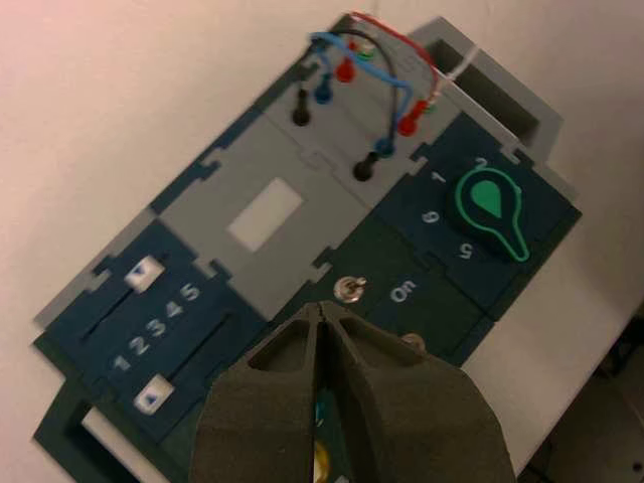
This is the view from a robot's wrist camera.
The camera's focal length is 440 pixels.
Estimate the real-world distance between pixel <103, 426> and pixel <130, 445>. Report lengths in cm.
4.1 centimeters
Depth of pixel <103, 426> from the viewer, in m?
0.276 meters
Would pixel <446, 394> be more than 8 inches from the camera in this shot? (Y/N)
N
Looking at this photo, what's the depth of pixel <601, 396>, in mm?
534 millimeters
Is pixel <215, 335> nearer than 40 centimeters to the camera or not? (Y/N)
Y
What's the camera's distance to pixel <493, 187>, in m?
0.280 meters
